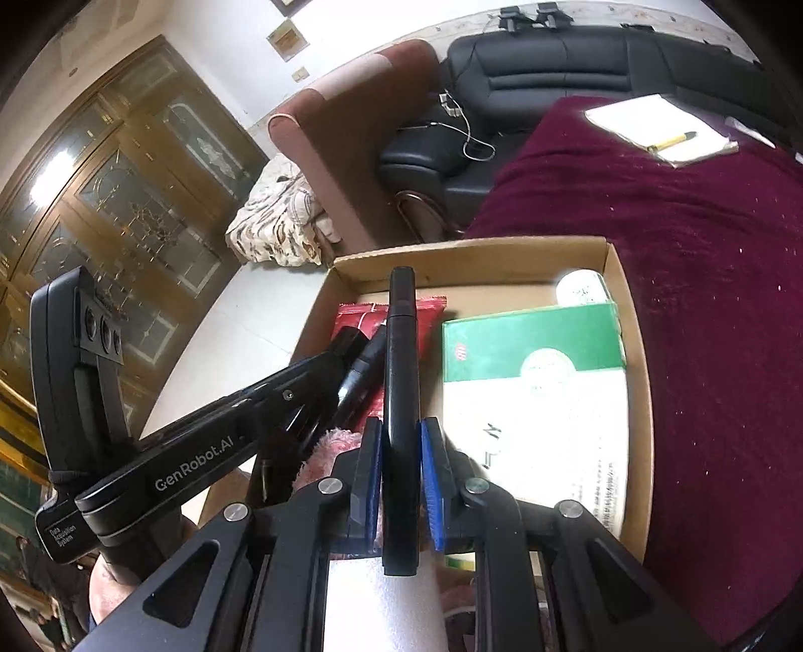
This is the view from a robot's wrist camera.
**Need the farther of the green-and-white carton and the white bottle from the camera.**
the white bottle

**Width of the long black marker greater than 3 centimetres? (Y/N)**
N

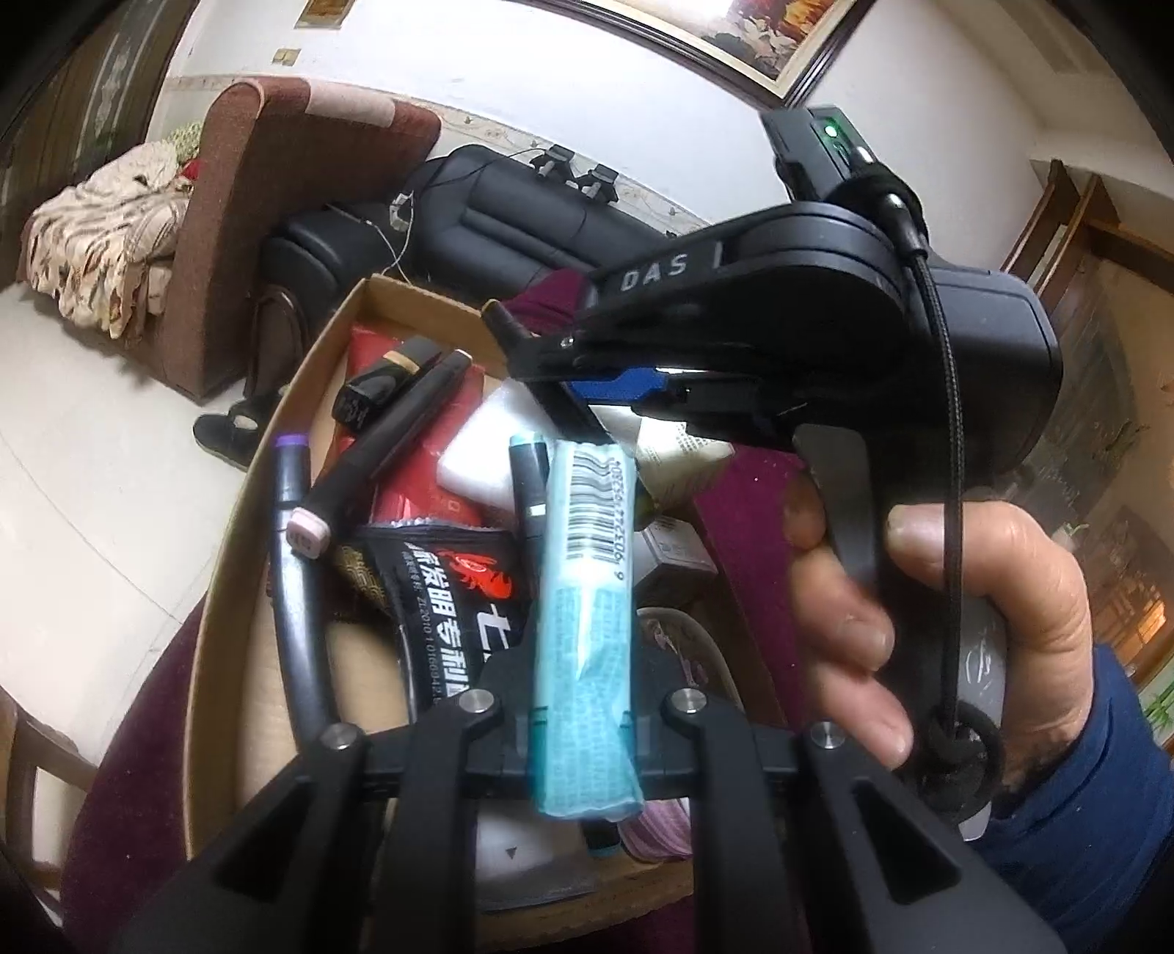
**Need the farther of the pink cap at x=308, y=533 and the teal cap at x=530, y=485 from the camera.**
the teal cap

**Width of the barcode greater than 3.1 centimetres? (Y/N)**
N

